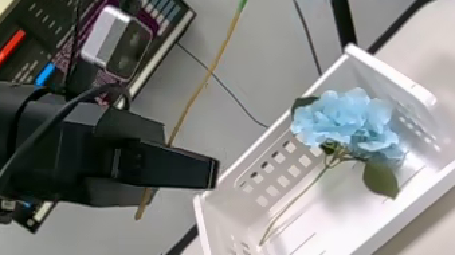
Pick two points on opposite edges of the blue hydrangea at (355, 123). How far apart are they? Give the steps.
Physical span ~ 13.6 cm
Endpoints: (293, 120), (389, 125)
Span in pixels = sqrt((389 - 293)**2 + (125 - 120)**2) = 96 px
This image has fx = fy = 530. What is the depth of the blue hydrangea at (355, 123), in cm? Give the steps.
Distance = focal length * physical span / span in pixels = 530 * 13.6 / 96 = 75.1 cm
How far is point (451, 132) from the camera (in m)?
0.616
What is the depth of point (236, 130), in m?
2.491
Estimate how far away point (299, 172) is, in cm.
89.8
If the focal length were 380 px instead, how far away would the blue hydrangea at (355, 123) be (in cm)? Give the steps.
Distance = focal length * physical span / span in pixels = 380 * 13.6 / 96 = 53.8 cm
